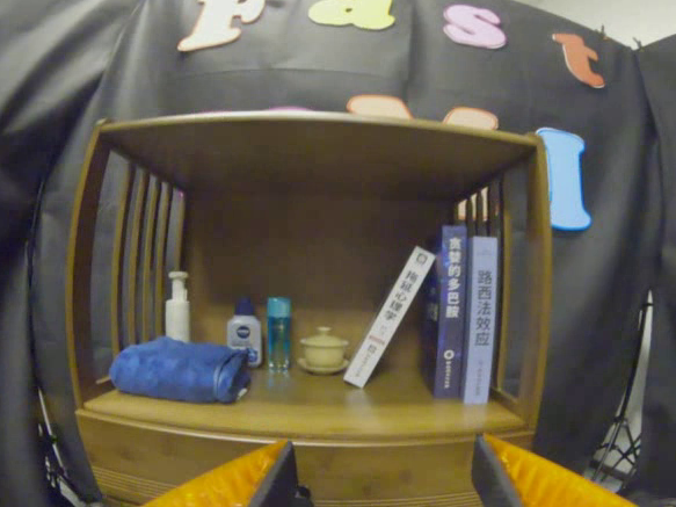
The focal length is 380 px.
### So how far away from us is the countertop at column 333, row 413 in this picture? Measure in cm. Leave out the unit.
40.8

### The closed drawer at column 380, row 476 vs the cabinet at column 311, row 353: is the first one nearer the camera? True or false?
True

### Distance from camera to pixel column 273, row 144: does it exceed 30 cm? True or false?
True

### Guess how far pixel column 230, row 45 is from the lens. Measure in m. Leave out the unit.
0.831

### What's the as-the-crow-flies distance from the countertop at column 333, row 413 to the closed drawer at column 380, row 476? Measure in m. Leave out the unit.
0.105

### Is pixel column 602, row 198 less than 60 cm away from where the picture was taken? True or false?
False

